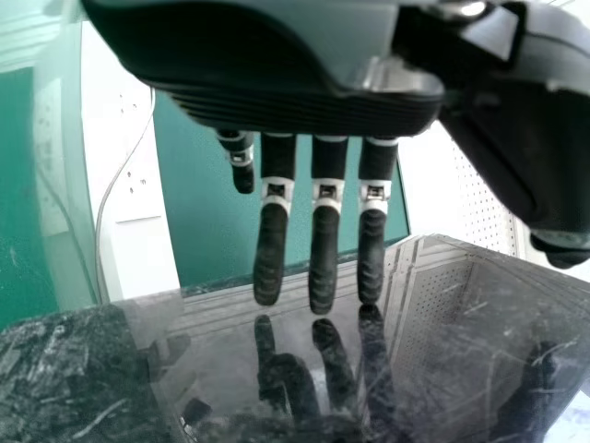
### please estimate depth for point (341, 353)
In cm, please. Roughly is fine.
13 cm

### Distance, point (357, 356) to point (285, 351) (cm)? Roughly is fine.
3 cm

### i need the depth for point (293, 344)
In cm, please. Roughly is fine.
14 cm

